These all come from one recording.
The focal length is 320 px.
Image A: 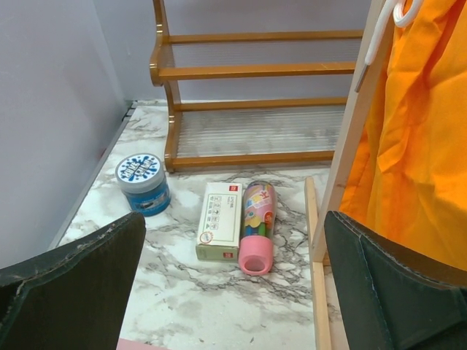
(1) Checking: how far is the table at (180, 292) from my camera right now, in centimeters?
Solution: 38.7
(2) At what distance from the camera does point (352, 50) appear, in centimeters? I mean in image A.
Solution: 56.5
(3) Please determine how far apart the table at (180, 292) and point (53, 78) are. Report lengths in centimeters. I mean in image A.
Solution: 37.2
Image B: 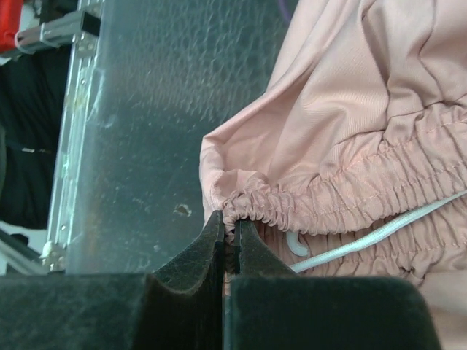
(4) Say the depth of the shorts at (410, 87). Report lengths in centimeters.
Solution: 13.4
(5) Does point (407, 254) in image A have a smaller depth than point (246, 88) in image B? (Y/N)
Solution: Y.
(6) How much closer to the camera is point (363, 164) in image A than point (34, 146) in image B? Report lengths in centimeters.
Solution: 48.2
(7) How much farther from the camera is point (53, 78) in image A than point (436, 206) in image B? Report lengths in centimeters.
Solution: 36.9
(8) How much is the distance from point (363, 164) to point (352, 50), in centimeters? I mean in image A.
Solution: 37.0
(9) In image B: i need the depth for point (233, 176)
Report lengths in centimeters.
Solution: 16.0
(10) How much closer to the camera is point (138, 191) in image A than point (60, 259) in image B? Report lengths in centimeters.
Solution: 9.3
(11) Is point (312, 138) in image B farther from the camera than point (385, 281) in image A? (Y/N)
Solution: Y.
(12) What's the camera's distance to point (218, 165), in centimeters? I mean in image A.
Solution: 54.4
